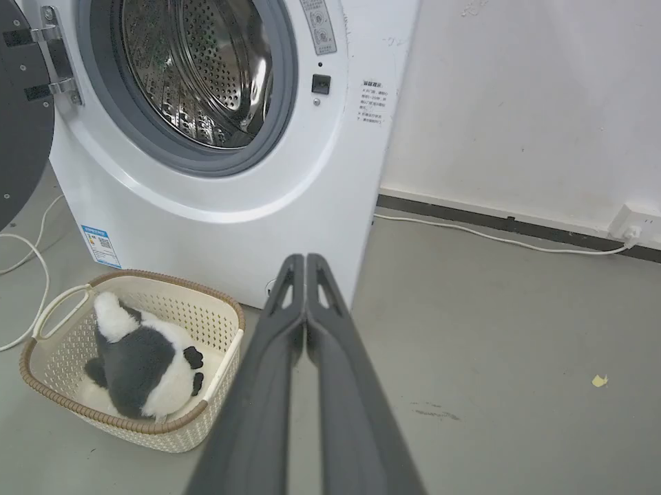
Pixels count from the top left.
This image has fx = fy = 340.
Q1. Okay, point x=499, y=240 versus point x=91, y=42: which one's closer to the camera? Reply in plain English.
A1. Point x=91, y=42 sits closer.

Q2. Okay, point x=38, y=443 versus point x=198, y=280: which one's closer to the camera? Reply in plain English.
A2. Point x=38, y=443 sits closer.

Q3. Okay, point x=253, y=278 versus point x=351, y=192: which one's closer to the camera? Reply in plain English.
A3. Point x=351, y=192 sits closer.

